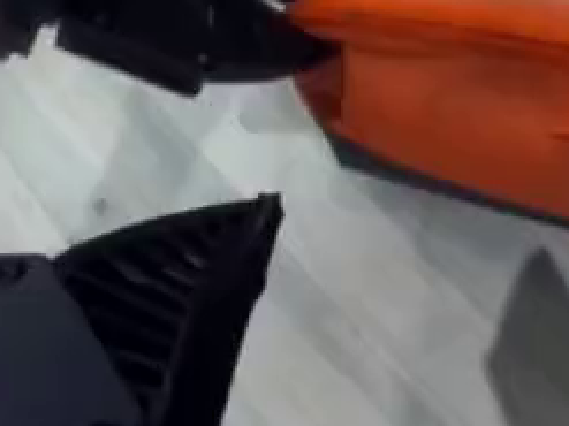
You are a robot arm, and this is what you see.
Question: Determine whether point x=385, y=3 is positioned at a distance of less than 170 millimetres from the camera. Reply YES or NO.
Answer: NO

Question: Estimate the depth separation of point x=293, y=113 relative to point x=558, y=160.
Answer: 156 millimetres

Question: I need to know if point x=376, y=199 is closer than 700 millimetres to the camera. Reply YES or NO.
Answer: YES

Question: Need to know the nearer one: point x=272, y=146 or point x=521, y=137.
Answer: point x=521, y=137

Question: Say the depth of point x=111, y=51.
Answer: 307 millimetres

